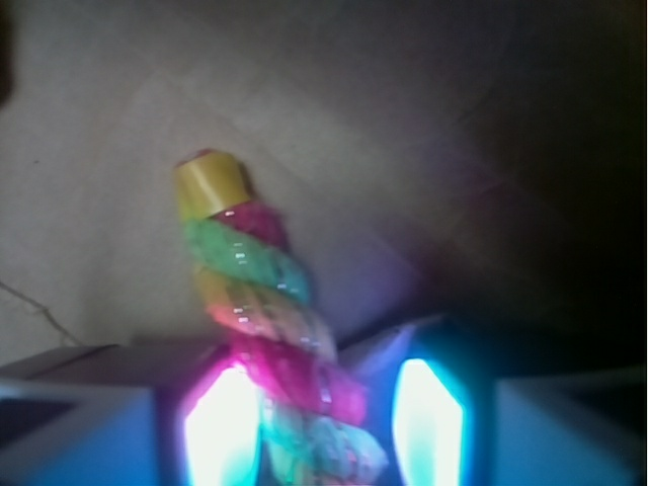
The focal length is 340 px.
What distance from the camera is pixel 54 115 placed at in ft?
0.21

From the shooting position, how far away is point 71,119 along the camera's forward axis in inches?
2.52

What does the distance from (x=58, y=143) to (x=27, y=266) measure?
27 mm

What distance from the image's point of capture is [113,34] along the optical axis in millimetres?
62

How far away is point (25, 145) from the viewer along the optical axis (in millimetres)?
63

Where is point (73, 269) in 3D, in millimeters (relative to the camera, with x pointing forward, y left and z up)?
(68, 50, -5)

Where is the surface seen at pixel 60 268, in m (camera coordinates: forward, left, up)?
(0.068, 0.052, -0.004)

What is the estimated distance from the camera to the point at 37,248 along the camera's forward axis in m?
0.07

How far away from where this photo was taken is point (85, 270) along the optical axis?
0.225 ft

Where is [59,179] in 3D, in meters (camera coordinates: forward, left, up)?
(0.066, 0.051, 0.014)

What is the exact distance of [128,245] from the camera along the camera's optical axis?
0.226ft

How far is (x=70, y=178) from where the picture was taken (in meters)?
0.07

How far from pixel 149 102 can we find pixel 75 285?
0.04m

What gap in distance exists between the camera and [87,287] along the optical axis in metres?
0.07
